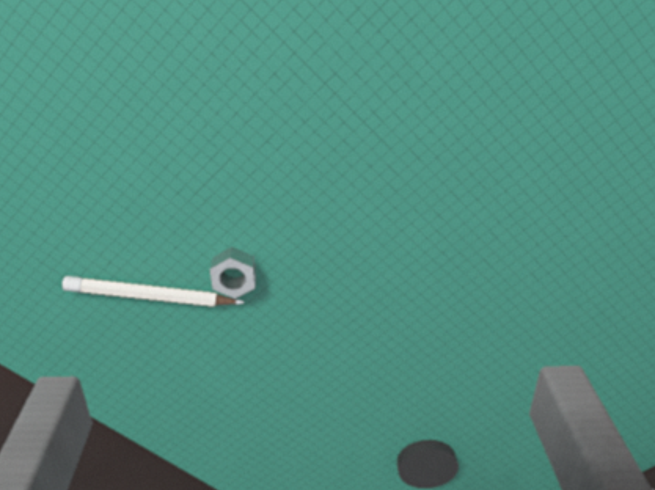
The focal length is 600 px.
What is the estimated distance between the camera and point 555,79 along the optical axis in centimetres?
39.9

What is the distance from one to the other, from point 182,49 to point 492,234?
10.23 inches

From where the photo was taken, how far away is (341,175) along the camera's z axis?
429 mm

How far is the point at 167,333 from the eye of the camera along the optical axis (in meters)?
0.499

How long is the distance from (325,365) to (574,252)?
0.223 m

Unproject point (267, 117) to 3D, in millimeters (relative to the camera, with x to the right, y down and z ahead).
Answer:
(-41, -87, 404)

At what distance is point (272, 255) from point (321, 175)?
0.077m

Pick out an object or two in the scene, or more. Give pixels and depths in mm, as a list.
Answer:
- pencil [146,291]: 465 mm
- cap [428,464]: 580 mm
- nut [233,281]: 466 mm

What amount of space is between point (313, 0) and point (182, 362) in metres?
0.315

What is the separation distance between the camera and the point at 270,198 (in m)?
0.437

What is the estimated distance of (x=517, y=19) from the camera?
37.8 centimetres

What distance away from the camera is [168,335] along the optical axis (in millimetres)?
500

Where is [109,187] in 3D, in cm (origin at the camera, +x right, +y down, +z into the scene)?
(-15.8, -4.1, 42.7)

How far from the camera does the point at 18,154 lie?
16.17 inches

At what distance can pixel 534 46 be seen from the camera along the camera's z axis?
0.387m
